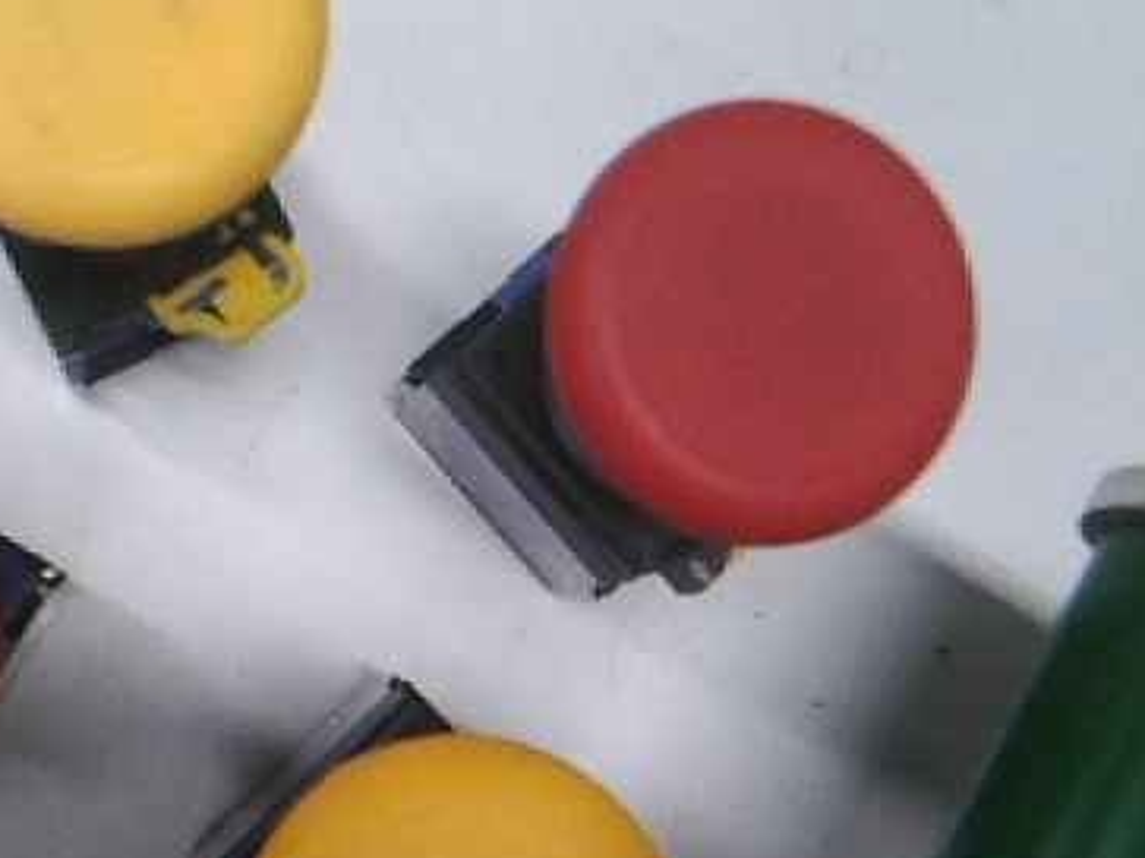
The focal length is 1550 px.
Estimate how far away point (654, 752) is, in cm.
20.9
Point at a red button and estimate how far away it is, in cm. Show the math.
Pixel: (761, 301)
Opposite edges: (760, 102), (760, 544)
Apparent size = 544 - 102 = 442 px
True size ≈ 3.8 cm
Distance from the camera = focal length * true size / apparent size = 1550 * 3.8 / 442 = 13.3 cm
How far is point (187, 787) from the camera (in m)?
0.20
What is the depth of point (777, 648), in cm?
21.2
